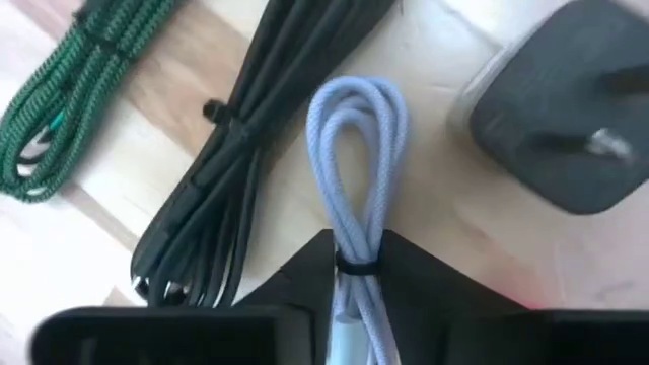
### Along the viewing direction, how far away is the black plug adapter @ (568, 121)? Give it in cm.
5.9 centimetres.

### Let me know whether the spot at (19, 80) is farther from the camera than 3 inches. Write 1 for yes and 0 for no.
1

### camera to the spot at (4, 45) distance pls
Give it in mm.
131 millimetres.

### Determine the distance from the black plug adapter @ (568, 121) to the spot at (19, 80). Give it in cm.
18.7 centimetres.

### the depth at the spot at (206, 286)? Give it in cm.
11.2 centimetres.

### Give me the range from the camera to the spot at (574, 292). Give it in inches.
4.0 inches.

